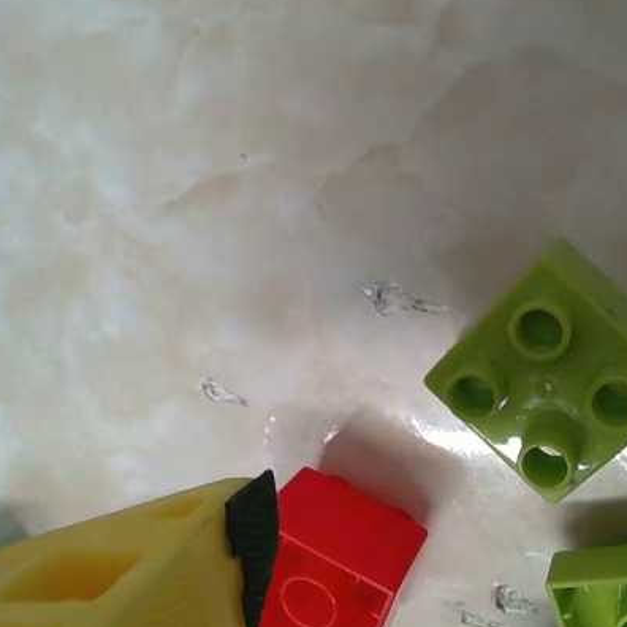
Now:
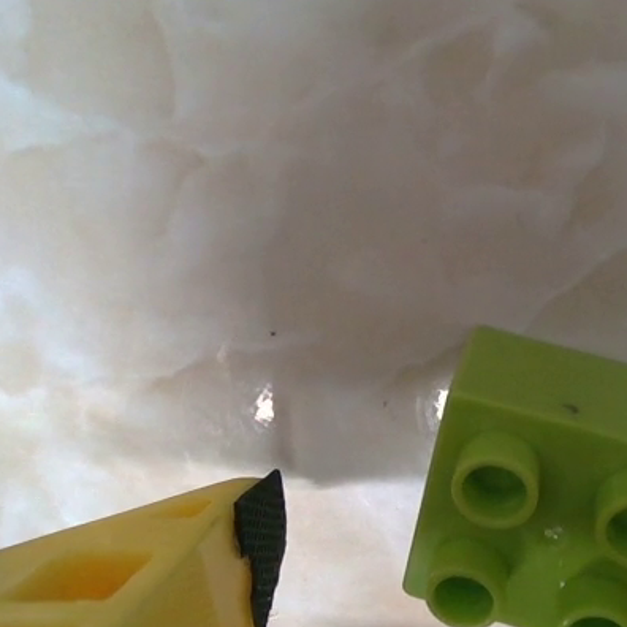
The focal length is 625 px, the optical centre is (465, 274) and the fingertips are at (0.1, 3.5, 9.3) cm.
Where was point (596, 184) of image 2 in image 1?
[448, 17]
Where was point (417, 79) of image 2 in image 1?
out of view
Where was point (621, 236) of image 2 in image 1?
[468, 55]
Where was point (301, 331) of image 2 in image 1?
[263, 152]
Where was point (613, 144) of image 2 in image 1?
out of view
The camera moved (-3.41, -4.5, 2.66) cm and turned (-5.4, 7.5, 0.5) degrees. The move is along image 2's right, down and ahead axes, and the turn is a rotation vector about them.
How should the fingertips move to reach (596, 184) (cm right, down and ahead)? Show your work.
Same point in image 1: (448, 17)
Lens distortion: small
Without the rotation = (448, 17) rotated by (5.4, -7.5, -0.5) degrees = (360, -58)
Shift in y = -58 - 184 = -242 px
Pixels from centre = -58 - 274 = -332 px
Depth = (focal length * move down - pixels from centre * move ahead) / shift = (625 * (-4.5) - (-332) * 2.66) / (-242) = (-2812.5 - (-883.12)) / (-242) = -1929.38 / (-242) = 8.0 cm
Right of the camera = (x - centre x) * depth / focal length = (596 - 465) * 8.0 / 625 = 1.7 cm
Down from the camera = (y - centre y) * depth / focal length = (184 - 274) * 8.0 / 625 = -1.2 cm
From the fingertips = (right, down, depth) - fingertips = (1.7, -1.2, 8.0) - (0.1, 3.5, 9.3) = (1.6, -4.7, -1.3) cm
If I closed now, would that point be between the fingertips? no
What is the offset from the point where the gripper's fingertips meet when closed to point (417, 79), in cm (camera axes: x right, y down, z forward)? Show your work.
Same point in image 1: out of view, so can't triangulate
Estimated depth: about 7.8 cm
Right of the camera = (x - centre x) * depth / focal length = (417 - 465) * 7.8 / 625 = -0.6 cm
Down from the camera = (y - centre y) * depth / focal length = (79 - 274) * 7.8 / 625 = -2.4 cm
From the fingertips = (right, down, depth) - fingertips = (-0.6, -2.4, 7.8) - (0.1, 3.5, 9.3) = (-0.7, -5.9, -1.5) cm
If I closed now, would that point be between the fingertips? no
